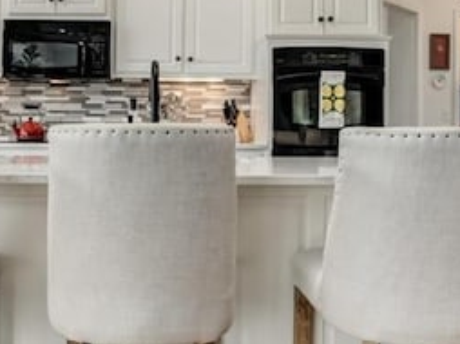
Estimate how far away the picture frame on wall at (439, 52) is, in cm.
534.8
